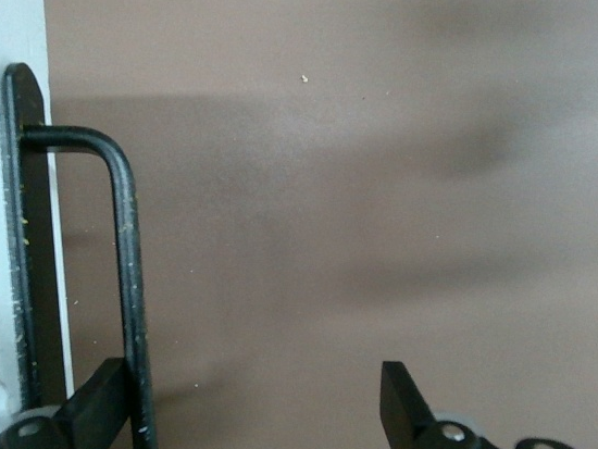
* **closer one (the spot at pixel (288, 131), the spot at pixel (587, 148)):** the spot at pixel (288, 131)
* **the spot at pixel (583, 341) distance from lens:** 378 mm
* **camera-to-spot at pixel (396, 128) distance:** 339 mm
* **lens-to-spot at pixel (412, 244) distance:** 339 mm
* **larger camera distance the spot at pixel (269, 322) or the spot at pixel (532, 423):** the spot at pixel (532, 423)
